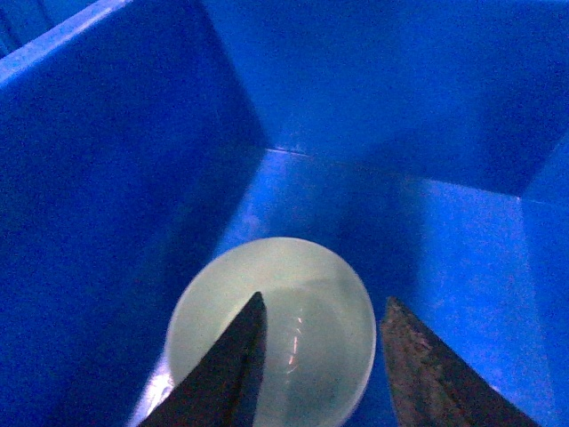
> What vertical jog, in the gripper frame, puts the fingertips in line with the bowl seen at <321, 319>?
4.3 in down
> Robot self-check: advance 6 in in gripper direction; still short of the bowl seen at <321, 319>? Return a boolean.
false
